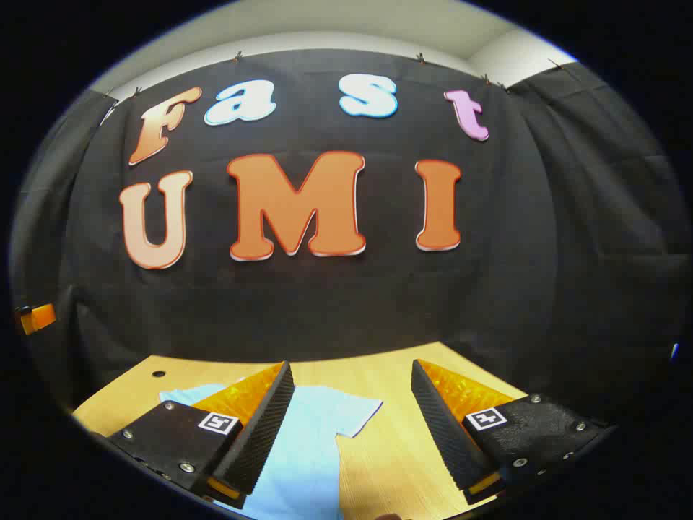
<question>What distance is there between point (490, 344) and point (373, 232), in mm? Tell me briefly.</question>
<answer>They're about 636mm apart.</answer>
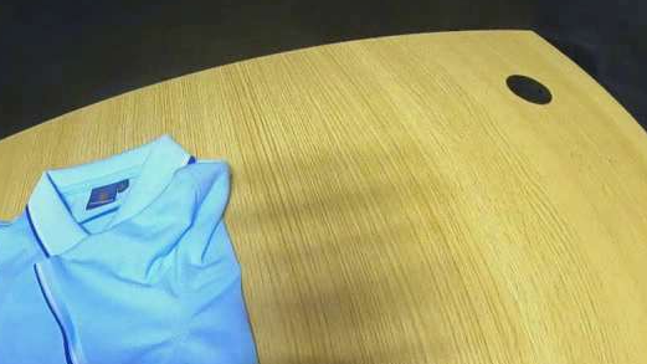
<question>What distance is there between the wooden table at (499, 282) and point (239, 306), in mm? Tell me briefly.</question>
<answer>They're about 181mm apart.</answer>
